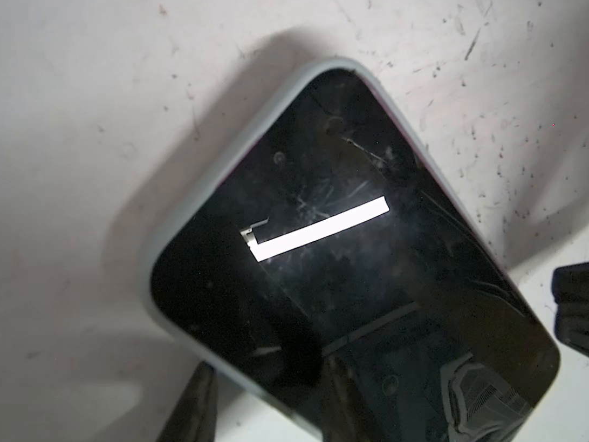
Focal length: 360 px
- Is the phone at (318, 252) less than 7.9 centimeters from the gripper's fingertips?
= Yes.
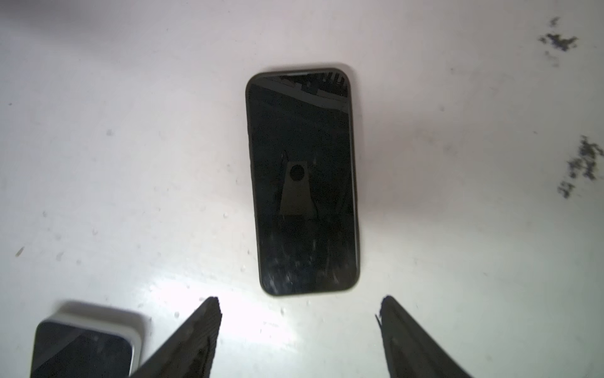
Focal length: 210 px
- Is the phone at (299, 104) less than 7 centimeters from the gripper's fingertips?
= No.
